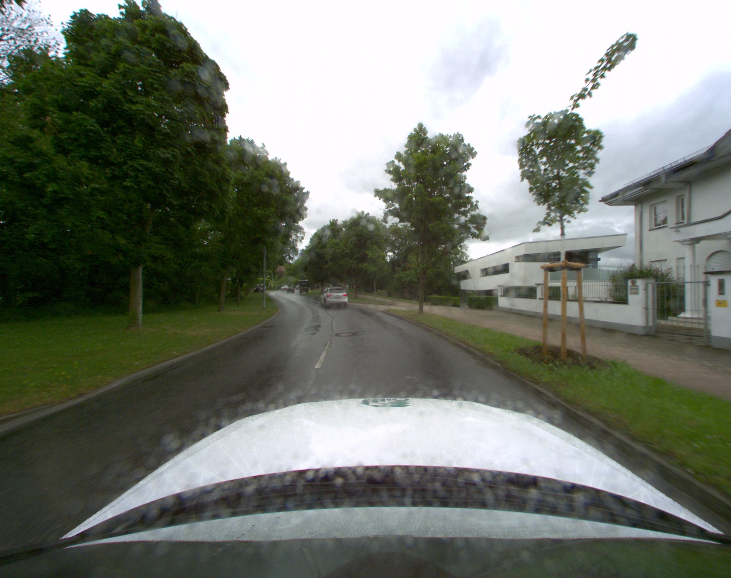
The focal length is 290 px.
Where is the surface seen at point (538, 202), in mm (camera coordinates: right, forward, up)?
(3158, 5162, 1561)

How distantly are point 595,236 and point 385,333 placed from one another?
28.3 m

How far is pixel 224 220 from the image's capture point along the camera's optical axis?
1180 cm

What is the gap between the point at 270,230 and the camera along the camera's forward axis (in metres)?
18.7

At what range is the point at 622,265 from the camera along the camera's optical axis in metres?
13.5

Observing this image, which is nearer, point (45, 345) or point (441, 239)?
point (45, 345)

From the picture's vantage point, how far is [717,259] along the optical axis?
34.6 feet

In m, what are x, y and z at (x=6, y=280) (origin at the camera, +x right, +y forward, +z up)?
(-14.21, 12.48, 0.34)

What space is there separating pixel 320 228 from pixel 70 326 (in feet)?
131

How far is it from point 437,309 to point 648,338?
15299 millimetres

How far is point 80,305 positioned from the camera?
14.9 meters

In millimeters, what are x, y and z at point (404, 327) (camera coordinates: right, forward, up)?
(1562, 11393, -1465)

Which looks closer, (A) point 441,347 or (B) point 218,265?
(A) point 441,347

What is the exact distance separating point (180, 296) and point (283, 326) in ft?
48.5

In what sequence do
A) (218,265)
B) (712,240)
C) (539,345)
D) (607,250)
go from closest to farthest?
1. (539,345)
2. (712,240)
3. (218,265)
4. (607,250)

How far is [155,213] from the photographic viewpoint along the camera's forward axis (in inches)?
404

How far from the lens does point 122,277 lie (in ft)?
55.0

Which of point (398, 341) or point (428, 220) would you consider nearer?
point (398, 341)

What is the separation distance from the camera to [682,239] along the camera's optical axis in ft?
32.6

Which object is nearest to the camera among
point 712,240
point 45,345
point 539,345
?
point 539,345

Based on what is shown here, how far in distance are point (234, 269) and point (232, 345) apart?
14.3 m

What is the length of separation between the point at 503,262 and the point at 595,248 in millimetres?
8891

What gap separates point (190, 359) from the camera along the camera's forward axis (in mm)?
7215
